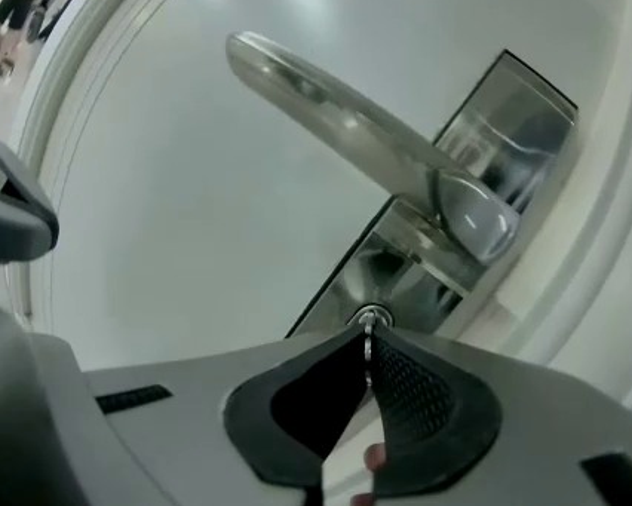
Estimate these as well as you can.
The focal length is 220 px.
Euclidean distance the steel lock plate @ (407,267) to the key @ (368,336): 4.2 centimeters
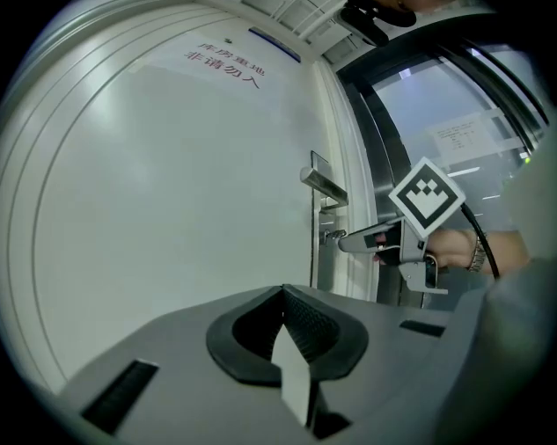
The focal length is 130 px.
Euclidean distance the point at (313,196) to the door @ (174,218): 23.9 centimeters
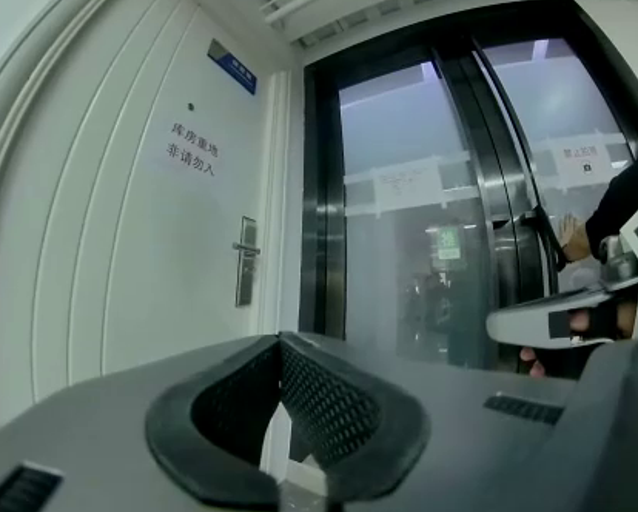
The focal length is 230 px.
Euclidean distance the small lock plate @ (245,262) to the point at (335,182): 71.0 centimeters
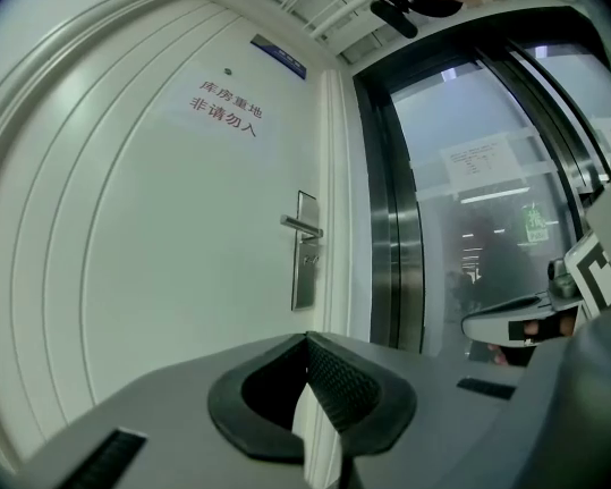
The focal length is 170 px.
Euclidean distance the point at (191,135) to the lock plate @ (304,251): 38.3 centimeters
